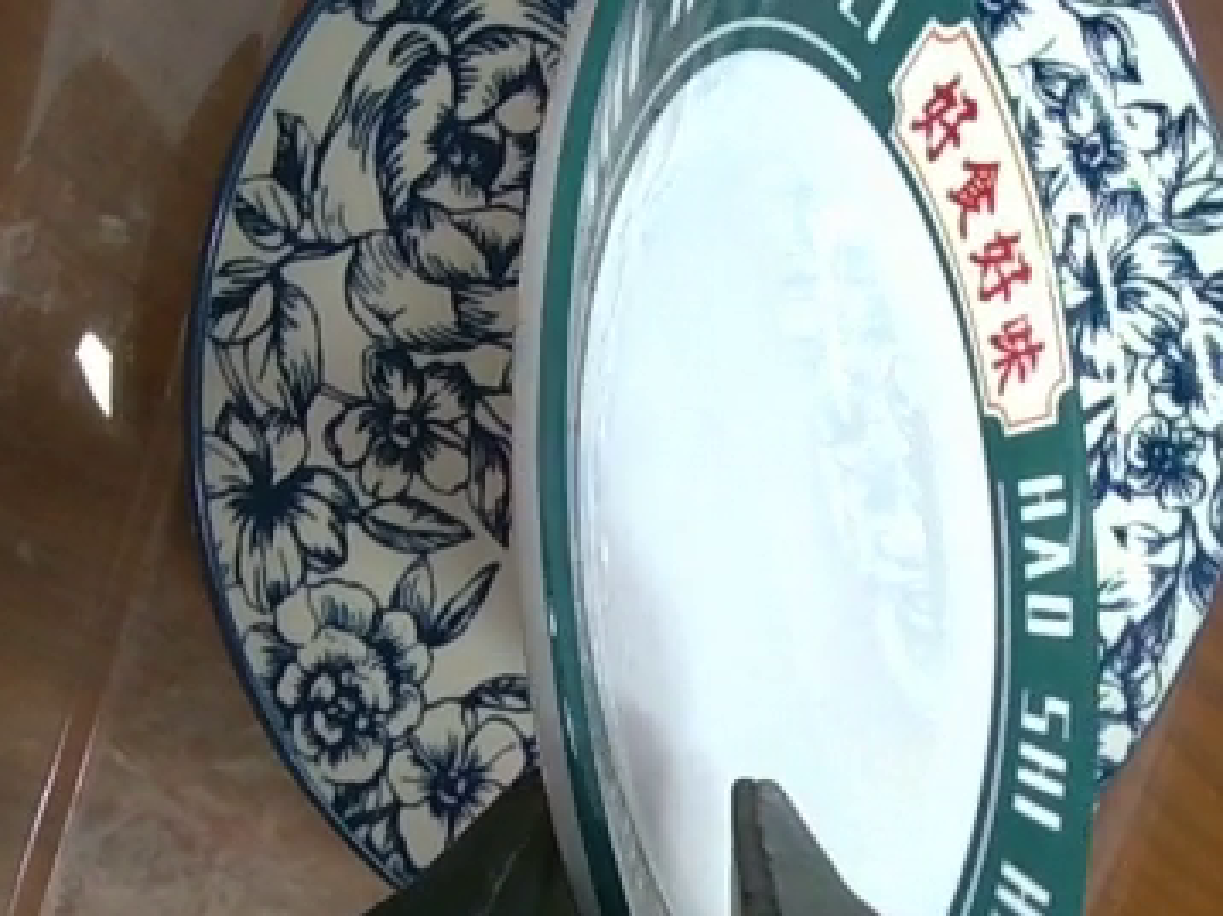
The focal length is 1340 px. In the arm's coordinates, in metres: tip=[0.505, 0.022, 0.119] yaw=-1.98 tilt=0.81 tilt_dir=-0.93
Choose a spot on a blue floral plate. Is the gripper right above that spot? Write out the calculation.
Blue floral plate: at (350, 387)
Spot straight below the gripper: (426, 654)
Error right in the picture: about -0.012 m
Error up in the picture: about 0.045 m
Picture right, in the arm's axes = (cos(yaw), sin(yaw)) = (cos(-1.98), sin(-1.98)) = (-0.398, -0.917)
Picture up, in the arm's axes = (-sin(yaw), cos(yaw)) = (0.917, -0.398)
Move = error right * picture right + error up * picture up = -0.012 * (-0.398, -0.917) + 0.045 * (0.917, -0.398) = (0.046, -0.007) m
New position = tip + move = (0.505, 0.022) + (0.046, -0.007) = (0.551, 0.015) m
Length of the move = sqrt(0.046^2 + (-0.007)^2) = 0.047 m
Lined up (within 0.02 m)? 0.047 >= 0.02, so no
